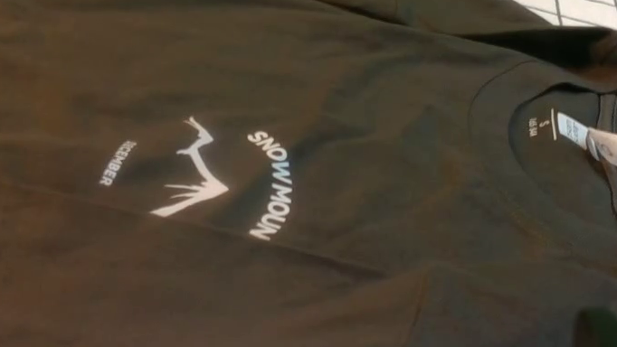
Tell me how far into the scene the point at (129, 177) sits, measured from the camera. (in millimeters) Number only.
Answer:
340
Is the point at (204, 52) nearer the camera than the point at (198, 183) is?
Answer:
no
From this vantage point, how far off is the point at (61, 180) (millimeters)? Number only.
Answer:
332
